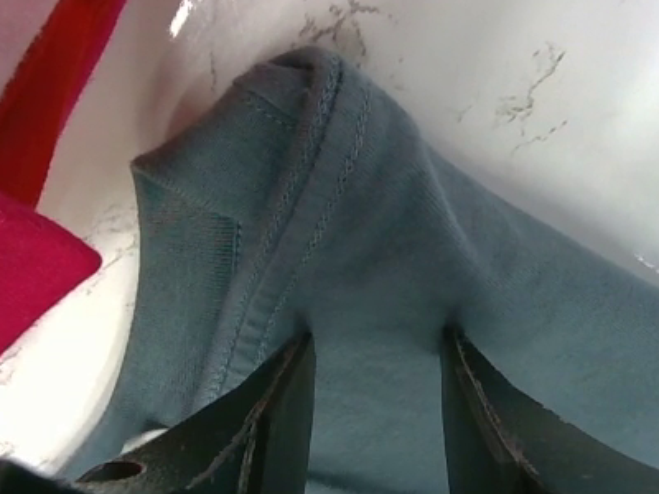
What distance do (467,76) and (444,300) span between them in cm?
5.2

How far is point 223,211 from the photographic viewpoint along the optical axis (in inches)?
5.49

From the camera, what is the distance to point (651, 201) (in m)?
0.152

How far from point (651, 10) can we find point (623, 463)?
0.104 m

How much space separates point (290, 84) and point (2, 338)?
0.069 m

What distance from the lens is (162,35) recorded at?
0.444 ft

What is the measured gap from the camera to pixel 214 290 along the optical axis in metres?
0.152

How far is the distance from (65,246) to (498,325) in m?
0.107

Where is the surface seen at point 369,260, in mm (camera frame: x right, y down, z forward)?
(9, 3, 144)

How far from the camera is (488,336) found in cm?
16.2

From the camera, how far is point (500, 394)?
10.1cm

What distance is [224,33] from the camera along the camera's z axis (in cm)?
13.5

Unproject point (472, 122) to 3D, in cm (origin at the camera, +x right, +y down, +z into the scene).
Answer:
(3.2, -2.8, 14.4)

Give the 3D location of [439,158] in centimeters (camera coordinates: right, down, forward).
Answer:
(2.4, -2.0, 14.3)

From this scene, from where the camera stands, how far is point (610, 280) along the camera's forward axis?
15.8 cm

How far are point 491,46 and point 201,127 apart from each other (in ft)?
0.207

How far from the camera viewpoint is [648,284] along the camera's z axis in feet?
0.528

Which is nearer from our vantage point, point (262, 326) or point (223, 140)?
point (223, 140)

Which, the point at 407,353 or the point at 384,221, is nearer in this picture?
the point at 384,221

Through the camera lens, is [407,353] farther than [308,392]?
Yes
